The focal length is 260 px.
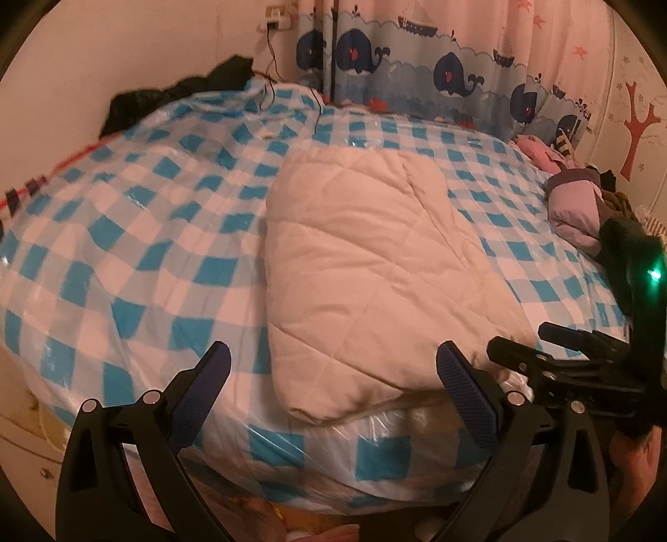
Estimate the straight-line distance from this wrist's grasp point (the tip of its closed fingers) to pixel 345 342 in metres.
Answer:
0.042

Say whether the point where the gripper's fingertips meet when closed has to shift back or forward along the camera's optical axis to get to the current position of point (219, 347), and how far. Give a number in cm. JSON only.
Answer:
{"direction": "back", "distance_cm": 2.9}

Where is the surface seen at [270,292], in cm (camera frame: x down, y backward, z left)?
(1.8, -22.2, 5.4)

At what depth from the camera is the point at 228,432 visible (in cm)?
19.9

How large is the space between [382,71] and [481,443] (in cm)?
120.9

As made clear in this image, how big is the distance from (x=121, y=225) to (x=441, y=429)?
530 mm

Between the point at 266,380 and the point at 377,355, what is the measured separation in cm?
13.4

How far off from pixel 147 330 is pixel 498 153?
1114 mm

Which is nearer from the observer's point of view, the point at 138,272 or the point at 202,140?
the point at 138,272

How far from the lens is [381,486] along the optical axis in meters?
0.195

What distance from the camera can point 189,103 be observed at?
0.493 meters

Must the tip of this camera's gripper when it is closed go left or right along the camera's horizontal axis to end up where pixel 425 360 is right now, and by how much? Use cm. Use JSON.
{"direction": "right", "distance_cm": 6.6}

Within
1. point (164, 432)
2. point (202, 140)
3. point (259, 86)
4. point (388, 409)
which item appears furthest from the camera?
point (259, 86)

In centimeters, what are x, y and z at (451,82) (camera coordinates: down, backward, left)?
(-87.7, -84.8, -55.6)

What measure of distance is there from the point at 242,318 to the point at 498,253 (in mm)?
462

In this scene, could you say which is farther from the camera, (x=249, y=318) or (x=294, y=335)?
(x=249, y=318)

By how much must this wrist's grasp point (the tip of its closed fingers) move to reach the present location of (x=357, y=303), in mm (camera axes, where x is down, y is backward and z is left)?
(-11, -55, -19)

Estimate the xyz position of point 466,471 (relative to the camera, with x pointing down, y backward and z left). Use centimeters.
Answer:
(23.2, -19.6, -15.6)

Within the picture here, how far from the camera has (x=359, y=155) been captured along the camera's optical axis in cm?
29.4

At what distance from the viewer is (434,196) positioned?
0.270 m

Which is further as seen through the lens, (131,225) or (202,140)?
(202,140)

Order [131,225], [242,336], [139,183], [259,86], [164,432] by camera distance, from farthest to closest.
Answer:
[259,86] > [139,183] > [131,225] > [242,336] > [164,432]

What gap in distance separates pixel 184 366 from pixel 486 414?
265mm

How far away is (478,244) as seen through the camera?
32.4cm

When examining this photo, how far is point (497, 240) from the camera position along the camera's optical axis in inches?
17.84

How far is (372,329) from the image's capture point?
173 millimetres

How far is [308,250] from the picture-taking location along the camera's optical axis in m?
0.221
